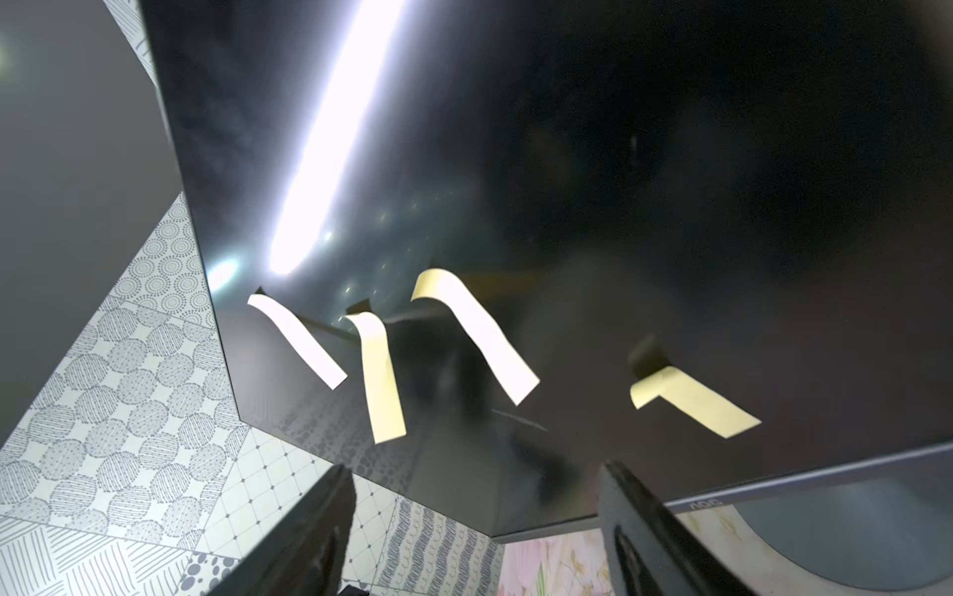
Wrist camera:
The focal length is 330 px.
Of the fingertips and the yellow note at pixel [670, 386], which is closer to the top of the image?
The yellow note at pixel [670, 386]
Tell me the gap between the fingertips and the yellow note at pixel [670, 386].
About 12 centimeters
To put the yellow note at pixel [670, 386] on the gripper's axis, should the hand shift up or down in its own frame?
Down
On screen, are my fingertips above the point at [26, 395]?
No
